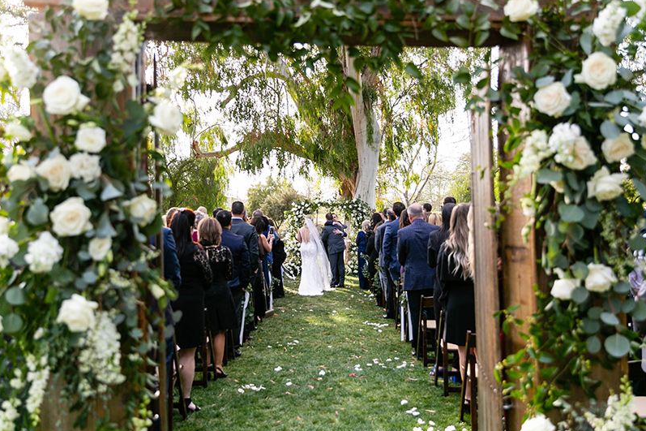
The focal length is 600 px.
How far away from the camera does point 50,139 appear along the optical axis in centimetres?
250

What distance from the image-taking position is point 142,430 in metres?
2.61

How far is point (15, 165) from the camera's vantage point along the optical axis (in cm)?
240

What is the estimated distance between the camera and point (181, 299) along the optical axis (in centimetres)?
572

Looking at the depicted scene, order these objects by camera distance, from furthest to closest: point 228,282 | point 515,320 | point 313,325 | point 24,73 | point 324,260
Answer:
1. point 324,260
2. point 313,325
3. point 228,282
4. point 515,320
5. point 24,73

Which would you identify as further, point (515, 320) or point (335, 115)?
point (335, 115)

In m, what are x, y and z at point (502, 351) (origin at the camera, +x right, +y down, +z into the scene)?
(1.01, 0.76, 3.37)

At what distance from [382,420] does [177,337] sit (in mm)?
2103

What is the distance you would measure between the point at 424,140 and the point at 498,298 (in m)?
14.6

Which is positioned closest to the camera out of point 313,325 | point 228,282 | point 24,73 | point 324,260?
point 24,73

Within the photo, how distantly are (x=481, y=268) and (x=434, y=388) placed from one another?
11.6 ft

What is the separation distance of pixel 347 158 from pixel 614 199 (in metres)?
15.2

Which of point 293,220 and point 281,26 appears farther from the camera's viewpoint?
point 293,220

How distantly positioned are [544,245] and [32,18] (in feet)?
8.44

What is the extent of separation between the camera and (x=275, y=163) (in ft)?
59.2

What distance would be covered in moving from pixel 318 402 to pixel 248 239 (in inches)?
134

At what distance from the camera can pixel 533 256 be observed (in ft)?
9.84

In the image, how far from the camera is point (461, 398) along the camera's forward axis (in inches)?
215

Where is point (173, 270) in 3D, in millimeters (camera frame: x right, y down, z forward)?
(-1223, 449, 4872)

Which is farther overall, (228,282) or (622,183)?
(228,282)

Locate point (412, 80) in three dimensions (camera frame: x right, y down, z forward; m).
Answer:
(2.43, -3.67, 16.27)

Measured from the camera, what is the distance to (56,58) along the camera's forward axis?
2504 mm

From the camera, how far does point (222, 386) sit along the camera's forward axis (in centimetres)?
688
